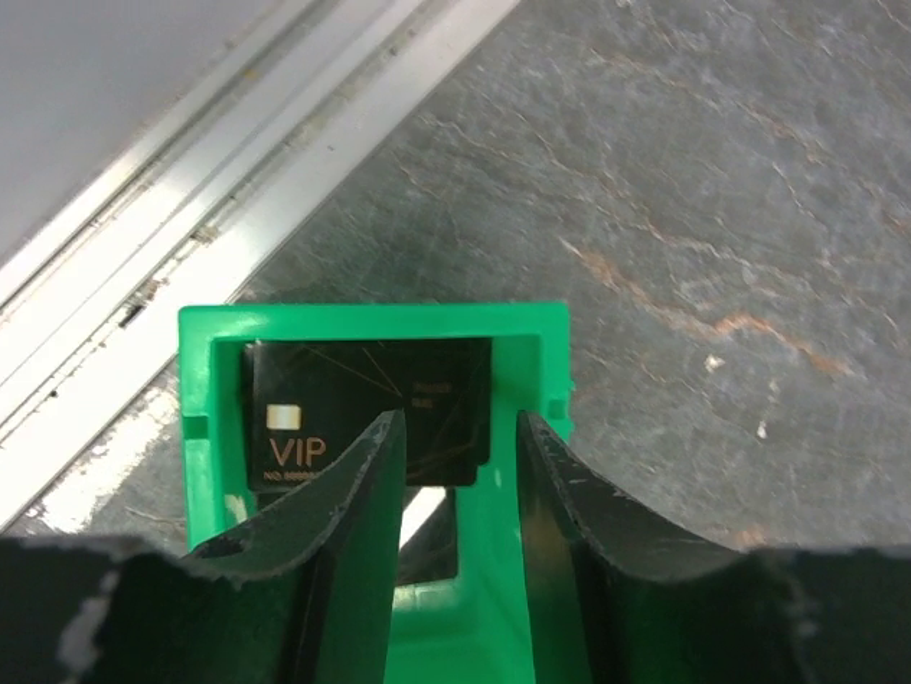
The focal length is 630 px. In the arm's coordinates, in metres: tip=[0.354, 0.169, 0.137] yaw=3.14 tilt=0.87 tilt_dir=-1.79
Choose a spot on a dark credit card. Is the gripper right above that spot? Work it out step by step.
Dark credit card: at (325, 383)
Spot straight below the gripper: (403, 388)
Offset right in the image ≈ -0.029 m
Offset up in the image ≈ 0.002 m
Image right, in the arm's axes = (cos(yaw), sin(yaw)) = (cos(3.14), sin(3.14)) = (-1.000, 0.002)
Image up, in the arm's axes = (-sin(yaw), cos(yaw)) = (-0.002, -1.000)
Move = offset right * image right + offset up * image up = -0.029 * (-1.000, 0.002) + 0.002 * (-0.002, -1.000) = (0.029, -0.002) m
Target = tip + move = (0.354, 0.169) + (0.029, -0.002) = (0.383, 0.167) m
Distance to move = sqrt(0.029^2 + (-0.002)^2) = 0.029 m
Lined up (within 0.02 m)? 0.029 >= 0.02, so no
